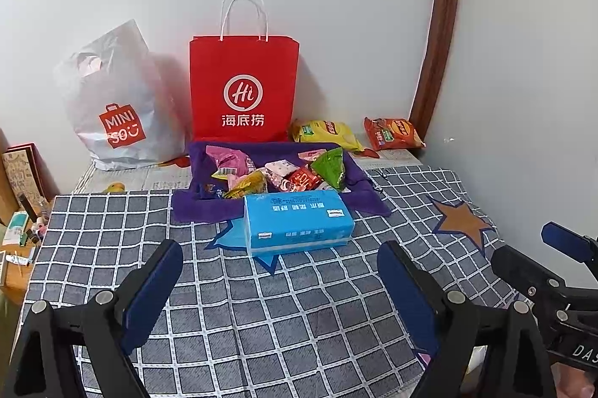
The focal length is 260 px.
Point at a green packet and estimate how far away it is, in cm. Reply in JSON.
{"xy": [328, 166], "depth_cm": 49.3}
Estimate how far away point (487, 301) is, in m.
0.285
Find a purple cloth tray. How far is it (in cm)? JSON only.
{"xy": [189, 202], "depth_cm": 40.7}
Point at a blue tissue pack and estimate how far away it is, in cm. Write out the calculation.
Position in the image: (311, 220)
Edges: (244, 225), (352, 219)
Size in the image = sqrt((352 - 244)**2 + (225 - 219)**2) = 108 px
Actual size ~ 15.8 cm
Depth = focal length * actual size / size in the image = 260 * 15.8 / 108 = 38.0 cm
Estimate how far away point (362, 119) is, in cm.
78.0
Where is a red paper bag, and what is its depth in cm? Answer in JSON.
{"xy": [243, 78], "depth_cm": 52.8}
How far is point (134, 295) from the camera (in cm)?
6.9
